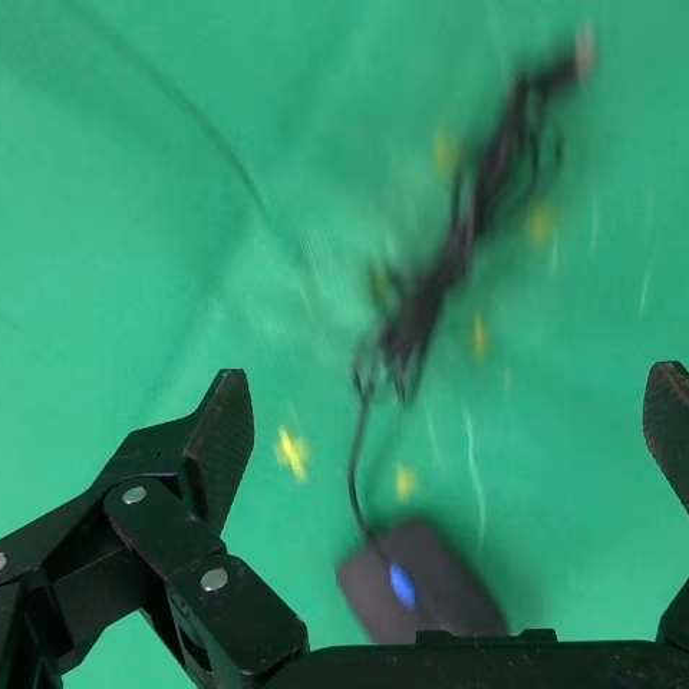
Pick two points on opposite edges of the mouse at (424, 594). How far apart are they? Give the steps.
True size: about 6.1 cm
Opposite edges: (369, 635), (467, 564)
Apparent size = sqrt((467 - 369)^2 + (635 - 564)^2) = 121 px
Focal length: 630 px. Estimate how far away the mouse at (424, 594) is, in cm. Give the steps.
Depth = focal length * true size / apparent size = 630 * 6.1 / 121 = 31.8 cm
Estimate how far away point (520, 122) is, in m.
0.28
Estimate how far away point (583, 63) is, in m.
0.28
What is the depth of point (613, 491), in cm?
35.1
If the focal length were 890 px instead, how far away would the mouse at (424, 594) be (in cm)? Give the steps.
Depth = focal length * true size / apparent size = 890 * 6.1 / 121 = 44.9 cm
